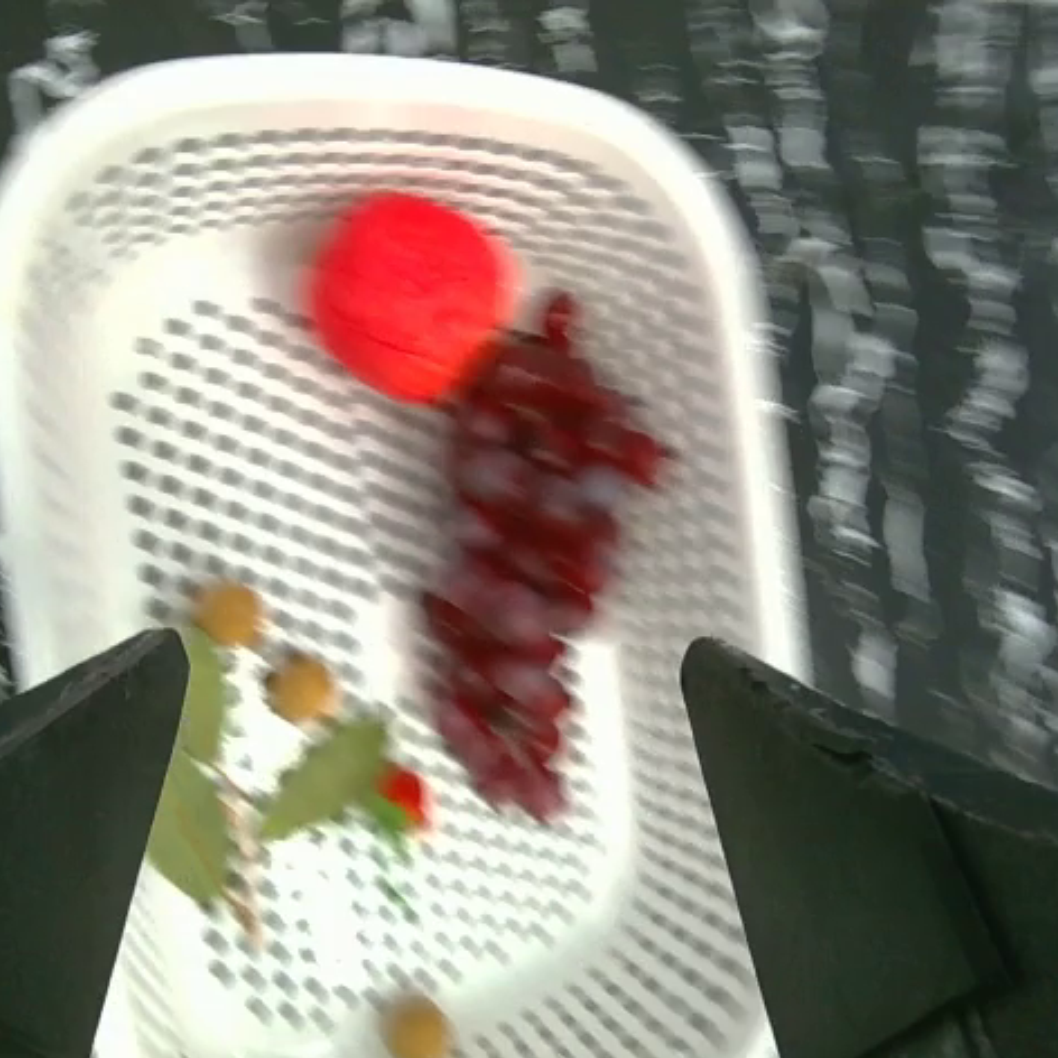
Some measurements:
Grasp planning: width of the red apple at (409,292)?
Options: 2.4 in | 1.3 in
2.4 in
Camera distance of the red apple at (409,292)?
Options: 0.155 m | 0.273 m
0.273 m
